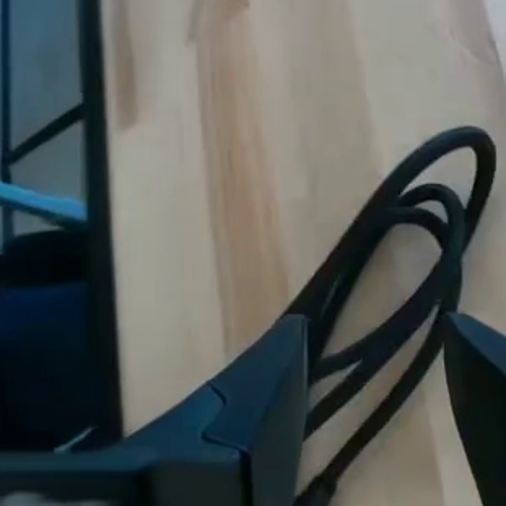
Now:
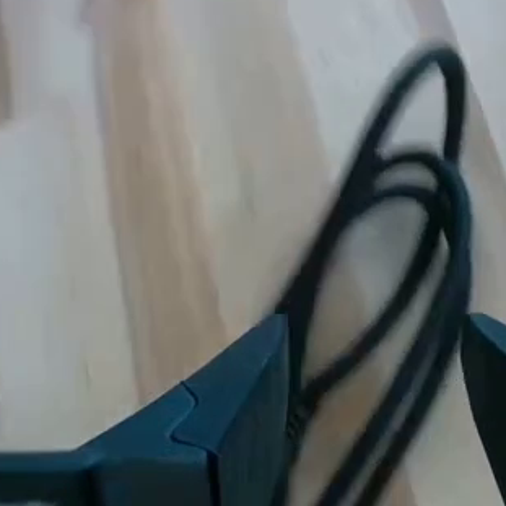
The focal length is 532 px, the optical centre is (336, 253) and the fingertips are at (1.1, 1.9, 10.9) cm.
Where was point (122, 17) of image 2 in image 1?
[220, 35]
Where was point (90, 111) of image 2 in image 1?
[194, 116]
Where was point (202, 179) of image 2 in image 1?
[280, 181]
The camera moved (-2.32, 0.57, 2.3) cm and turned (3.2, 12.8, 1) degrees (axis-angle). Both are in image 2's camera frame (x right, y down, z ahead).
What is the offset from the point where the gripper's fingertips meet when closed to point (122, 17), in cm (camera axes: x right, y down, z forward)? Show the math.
Match in image 1: (220, 35)
Lens distortion: small
Corrected for the turn = (220, 35) rotated by (-3.2, -12.8, -1) degrees = (87, 57)
Shift in y = 57 - 17 = 40 px
Pixels from centre = 57 - 253 = -196 px
Depth = (focal length × move down - pixels from centre × move ahead) / shift = (532 × 0.57 - (-196) × 2.3) / 40 = (303.24 - (-450.8)) / 40 = 754.04 / 40 = 18.9 cm
Right of the camera ≈ -7.7 cm
Down from the camera ≈ -8.5 cm
From the fingertips = (right, down, depth) - fingertips = (-7.7, -8.5, 18.9) - (1.1, 1.9, 10.9) = (-8.8, -10.4, 8.0) cm
Would closing now pinch that exact spot? no
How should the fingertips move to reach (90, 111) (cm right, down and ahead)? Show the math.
Match in image 1: (194, 116)
Lens distortion: small
Corrected for the turn = (194, 116) rotated by (-3.2, -12.8, -1) degrees = (57, 140)
Shift in x = 57 - 90 = -33 px
Pixels from centre = 57 - 336 = -279 px
Depth = (focal length × move right - pixels from centre × move ahead) / shift = (532 × (-2.32) - (-279) × 2.3) / (-33) = (-1234.24 - (-641.7)) / (-33) = -592.54 / (-33) = 18.0 cm
Right of the camera = (x - centre x) × depth / focal length = (90 - 336) × 18.0 / 532 = -8.3 cm
Down from the camera = (y - centre y) × depth / focal length = (111 - 253) × 18.0 / 532 = -4.8 cm
From the fingertips = (right, down, depth) - fingertips = (-8.3, -4.8, 18.0) - (1.1, 1.9, 10.9) = (-9.4, -6.7, 7.1) cm
Would closing now pinch that exact spot? no
